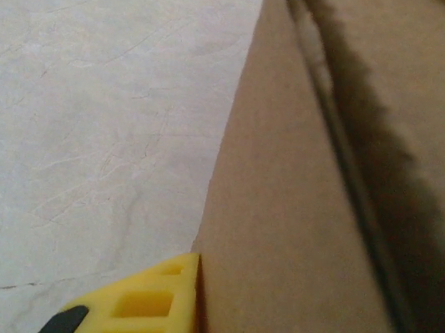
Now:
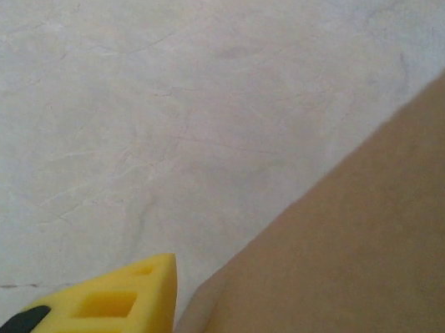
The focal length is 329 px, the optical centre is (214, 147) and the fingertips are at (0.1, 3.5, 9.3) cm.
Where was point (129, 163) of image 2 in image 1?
[113, 163]
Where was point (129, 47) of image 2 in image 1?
[106, 56]
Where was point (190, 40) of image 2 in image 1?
[164, 42]
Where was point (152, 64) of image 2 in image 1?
[129, 70]
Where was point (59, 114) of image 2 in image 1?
[44, 127]
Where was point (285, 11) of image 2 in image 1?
[257, 1]
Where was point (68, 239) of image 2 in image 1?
[61, 239]
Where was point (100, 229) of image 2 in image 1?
[90, 227]
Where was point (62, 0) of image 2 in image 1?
[38, 21]
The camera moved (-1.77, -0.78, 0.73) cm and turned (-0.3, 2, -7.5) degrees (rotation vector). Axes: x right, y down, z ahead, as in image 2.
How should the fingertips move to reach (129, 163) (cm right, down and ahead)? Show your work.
In image 1: (113, 163)
Lens distortion: small
With the camera's turn undone = (113, 163) rotated by (0.3, -2, 7.5) degrees = (99, 147)
Shift in x = 99 − 129 = -30 px
Pixels from centre = 99 − 214 = -115 px
Depth = (focal length × move right − pixels from centre × move ahead) ÷ shift = (329 × (-1.77) − (-115) × 0.73) ÷ (-30) = (-582.33 − (-83.95)) ÷ (-30) = -498.38 ÷ (-30) = 16.6 cm
Right of the camera = (x − centre x) × depth ÷ focal length = (129 − 214) × 16.6 ÷ 329 = -4.3 cm
Down from the camera = (y − centre y) × depth ÷ focal length = (163 − 147) × 16.6 ÷ 329 = 0.8 cm
From the fingertips = (right, down, depth) − fingertips = (-4.3, 0.8, 16.6) − (0.1, 3.5, 9.3) = (-4.4, -2.7, 7.3) cm
Is that point where the fingertips would close? no
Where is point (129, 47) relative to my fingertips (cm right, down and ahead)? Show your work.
In image 1: (106, 56)
Lens distortion: small
With the camera's turn undone = (106, 56) rotated by (0.3, -2, 7.5) degrees = (106, 39)
Shift in x = 106 − 129 = -23 px
Pixels from centre = 106 − 214 = -108 px
Depth = (focal length × move right − pixels from centre × move ahead) ÷ shift = (329 × (-1.77) − (-108) × 0.73) ÷ (-23) = (-582.33 − (-78.84)) ÷ (-23) = -503.49 ÷ (-23) = 21.9 cm
Right of the camera = (x − centre x) × depth ÷ focal length = (129 − 214) × 21.9 ÷ 329 = -5.7 cm
Down from the camera = (y − centre y) × depth ÷ focal length = (47 − 147) × 21.9 ÷ 329 = -6.7 cm
From the fingertips = (right, down, depth) − fingertips = (-5.7, -6.7, 21.9) − (0.1, 3.5, 9.3) = (-5.8, -10.2, 12.6) cm
Is that point where the fingertips would close? no
